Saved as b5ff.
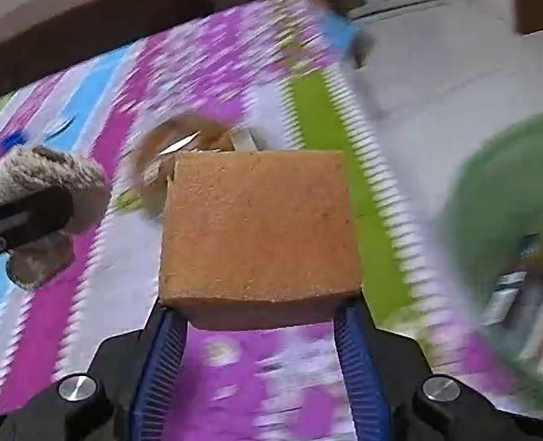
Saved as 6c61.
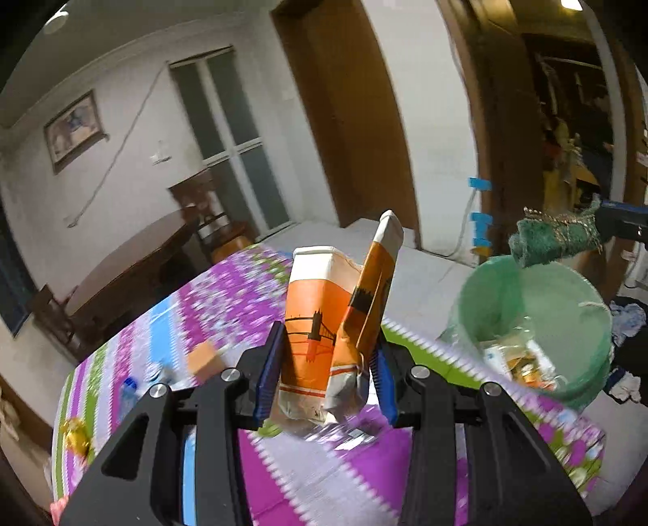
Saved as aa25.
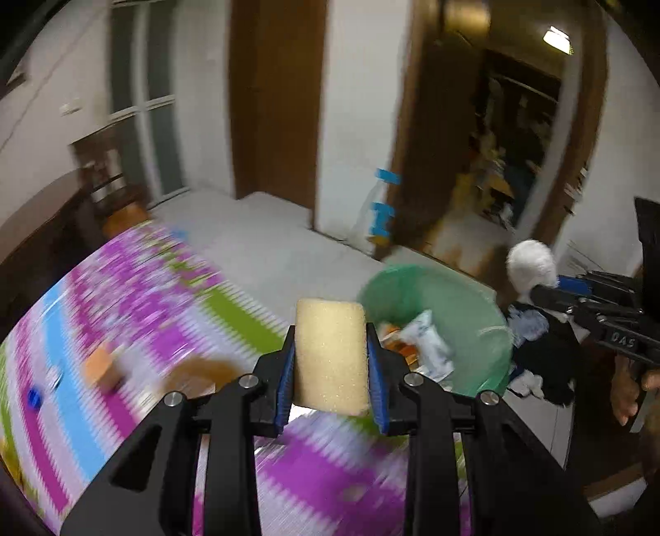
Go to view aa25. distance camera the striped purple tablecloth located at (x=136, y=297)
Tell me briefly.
Somewhere near 0.302 meters.
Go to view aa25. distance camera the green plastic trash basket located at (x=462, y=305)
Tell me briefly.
I'd say 0.402 meters.
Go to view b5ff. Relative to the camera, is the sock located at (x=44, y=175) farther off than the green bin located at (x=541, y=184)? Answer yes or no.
No.
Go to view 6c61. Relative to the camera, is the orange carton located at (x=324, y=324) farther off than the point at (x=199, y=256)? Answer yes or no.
No.
